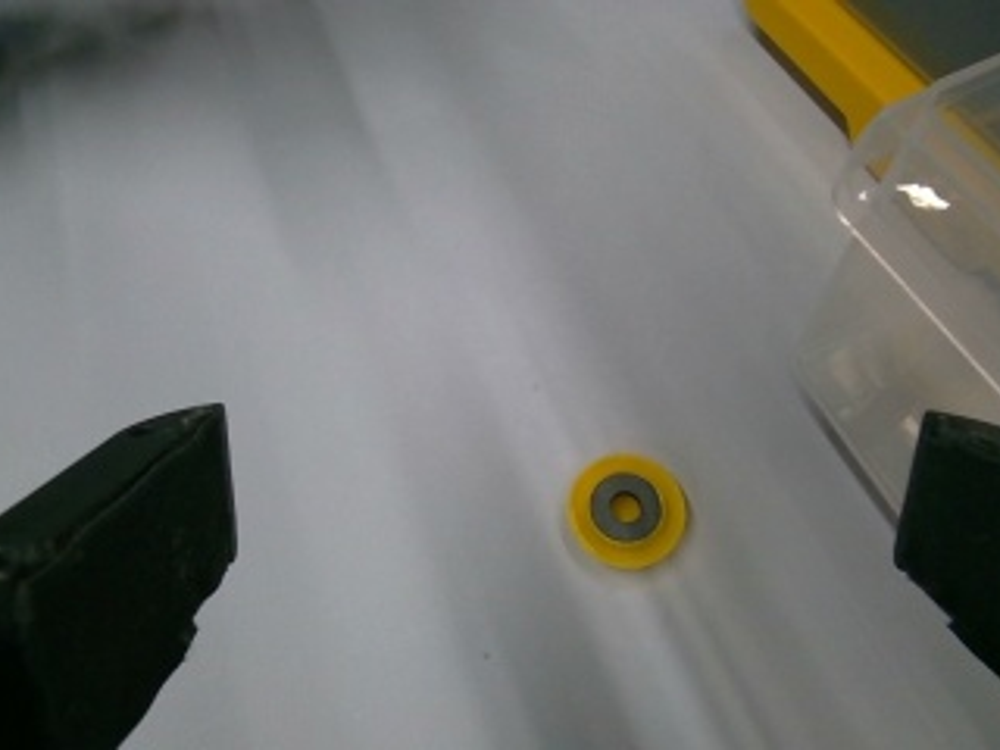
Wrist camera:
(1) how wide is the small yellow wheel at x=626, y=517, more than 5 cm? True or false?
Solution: false
